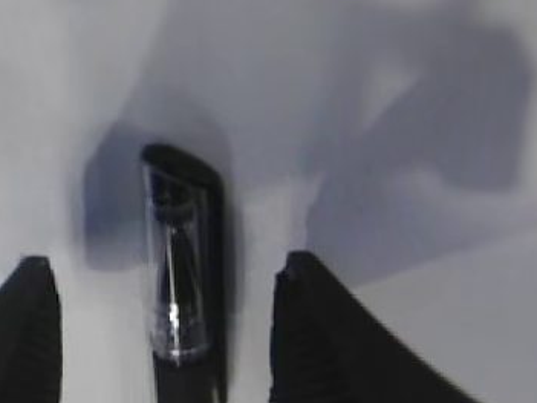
1. From fingertips to the pen near 185,314, what's the distance? Round it.
About 1cm.
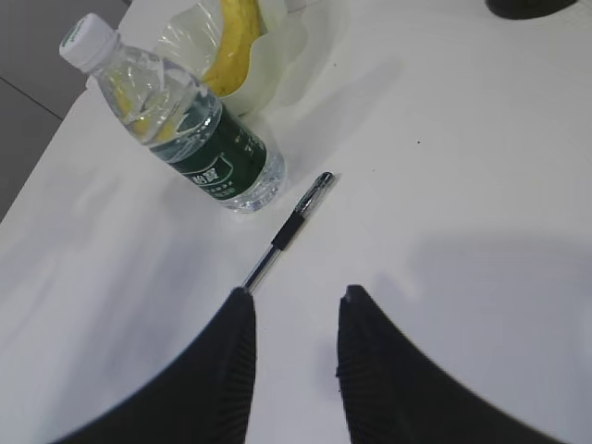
2. From fingertips to the bottle, what's the distance? Round it.
About 21cm.
